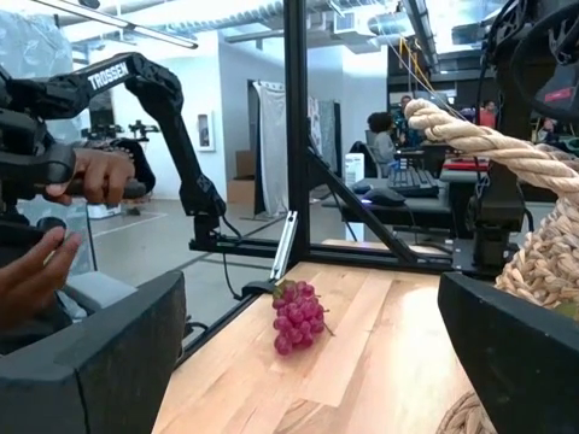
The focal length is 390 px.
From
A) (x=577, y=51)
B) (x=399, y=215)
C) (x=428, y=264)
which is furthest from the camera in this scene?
(x=399, y=215)

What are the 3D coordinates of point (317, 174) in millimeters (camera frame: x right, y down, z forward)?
(56, -85, 786)

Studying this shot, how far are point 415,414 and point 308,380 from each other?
11.4 centimetres

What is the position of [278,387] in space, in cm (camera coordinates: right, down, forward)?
(-1.2, 18.2, 41.4)

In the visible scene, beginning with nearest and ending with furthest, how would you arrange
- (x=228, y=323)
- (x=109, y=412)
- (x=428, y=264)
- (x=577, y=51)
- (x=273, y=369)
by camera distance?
(x=109, y=412), (x=577, y=51), (x=273, y=369), (x=228, y=323), (x=428, y=264)

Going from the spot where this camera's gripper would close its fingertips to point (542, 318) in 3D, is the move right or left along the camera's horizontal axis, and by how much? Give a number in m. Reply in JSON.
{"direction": "right", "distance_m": 0.041}

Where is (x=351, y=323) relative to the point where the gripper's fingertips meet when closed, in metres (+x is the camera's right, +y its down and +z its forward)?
(0.079, 0.130, 0.441)

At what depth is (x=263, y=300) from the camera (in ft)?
2.077

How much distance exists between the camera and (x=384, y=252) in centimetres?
80.3

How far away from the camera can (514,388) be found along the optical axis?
0.262ft

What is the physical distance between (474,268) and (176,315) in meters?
0.705

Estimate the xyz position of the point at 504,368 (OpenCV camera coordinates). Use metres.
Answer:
(0.045, 0.032, 0.082)

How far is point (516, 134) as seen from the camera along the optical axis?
0.579m

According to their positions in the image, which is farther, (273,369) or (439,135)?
(273,369)

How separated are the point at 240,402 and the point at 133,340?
360mm

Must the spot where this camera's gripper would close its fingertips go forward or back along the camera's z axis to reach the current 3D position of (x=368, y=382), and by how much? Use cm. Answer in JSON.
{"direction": "forward", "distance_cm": 31.2}

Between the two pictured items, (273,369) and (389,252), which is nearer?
(273,369)

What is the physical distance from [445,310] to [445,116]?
8.8 cm

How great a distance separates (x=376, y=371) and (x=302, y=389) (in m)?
0.089

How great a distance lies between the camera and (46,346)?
61 mm

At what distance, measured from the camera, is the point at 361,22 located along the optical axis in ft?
15.647

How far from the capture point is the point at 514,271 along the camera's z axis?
274 millimetres

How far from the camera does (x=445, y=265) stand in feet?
2.378

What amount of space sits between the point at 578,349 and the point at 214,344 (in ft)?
1.591

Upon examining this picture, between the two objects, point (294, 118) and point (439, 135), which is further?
point (294, 118)

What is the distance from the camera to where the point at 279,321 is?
49.1 centimetres

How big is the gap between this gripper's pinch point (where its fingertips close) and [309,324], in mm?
399
